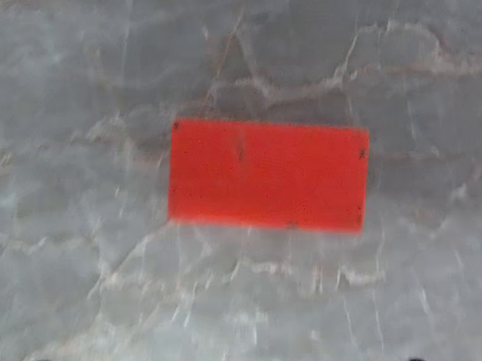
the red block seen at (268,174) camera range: 13cm.
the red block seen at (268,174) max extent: 6cm.
